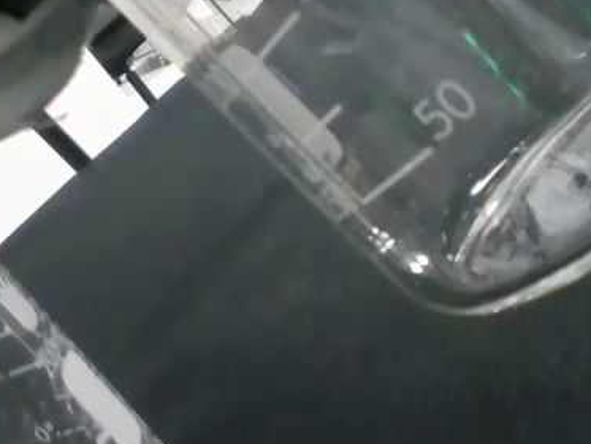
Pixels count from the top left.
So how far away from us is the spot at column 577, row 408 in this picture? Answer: 0.149 m
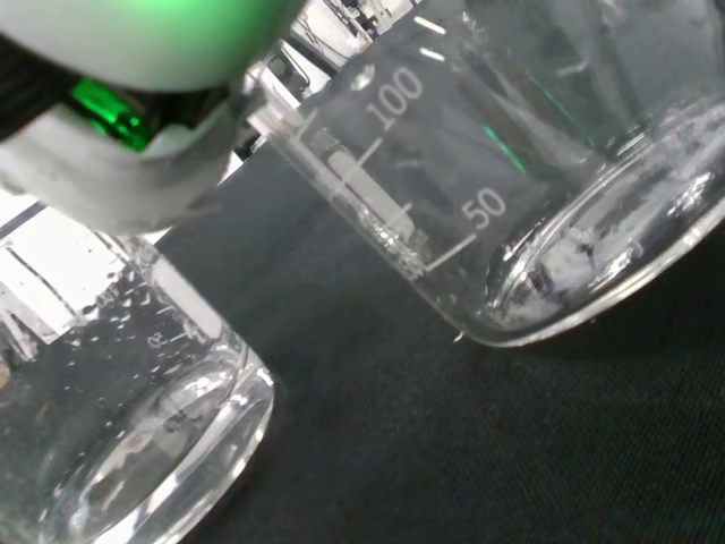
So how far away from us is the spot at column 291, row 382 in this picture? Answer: 0.170 m
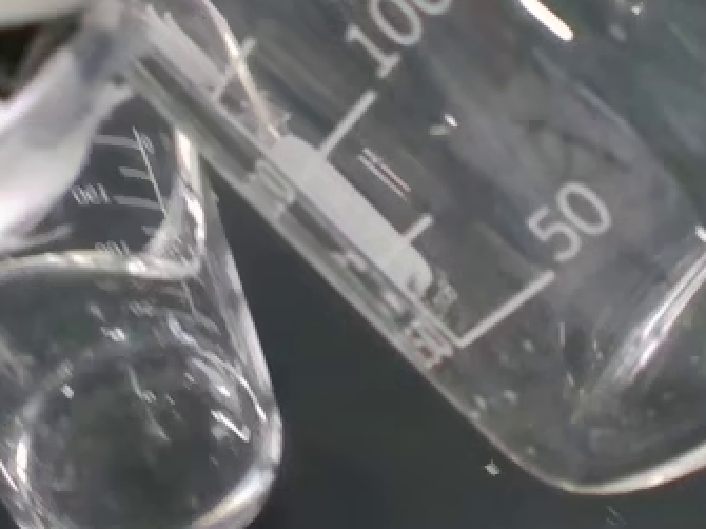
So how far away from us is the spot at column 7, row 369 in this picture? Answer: 0.241 m
